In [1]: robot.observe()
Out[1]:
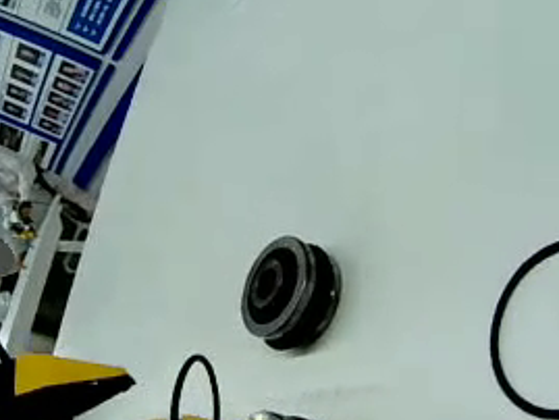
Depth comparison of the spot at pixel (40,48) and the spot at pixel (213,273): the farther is the spot at pixel (40,48).
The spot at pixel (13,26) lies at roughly 2.341 m from the camera.
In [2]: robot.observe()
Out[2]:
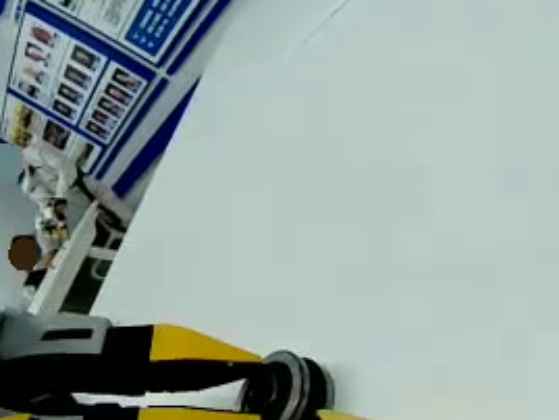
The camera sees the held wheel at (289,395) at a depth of 0.156 m.
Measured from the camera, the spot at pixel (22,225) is 3.795 m away.
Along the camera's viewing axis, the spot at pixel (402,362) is 0.146 m out.
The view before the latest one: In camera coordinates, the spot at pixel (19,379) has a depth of 0.138 m.
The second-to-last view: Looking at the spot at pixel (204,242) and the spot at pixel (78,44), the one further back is the spot at pixel (78,44).
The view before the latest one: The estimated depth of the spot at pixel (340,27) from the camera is 0.245 m.
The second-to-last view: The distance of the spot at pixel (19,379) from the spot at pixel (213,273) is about 0.138 m.
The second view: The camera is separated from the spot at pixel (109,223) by 2.161 m.
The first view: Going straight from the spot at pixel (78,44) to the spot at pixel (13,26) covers 0.478 m.
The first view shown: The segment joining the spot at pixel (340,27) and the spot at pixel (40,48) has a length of 2.984 m.
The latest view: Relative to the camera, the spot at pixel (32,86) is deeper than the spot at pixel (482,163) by 2.896 m.
